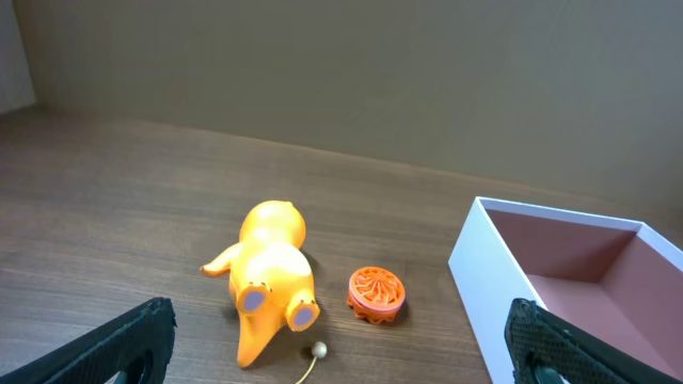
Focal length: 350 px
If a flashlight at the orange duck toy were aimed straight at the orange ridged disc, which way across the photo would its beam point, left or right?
right
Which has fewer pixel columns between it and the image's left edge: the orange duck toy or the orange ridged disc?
the orange duck toy
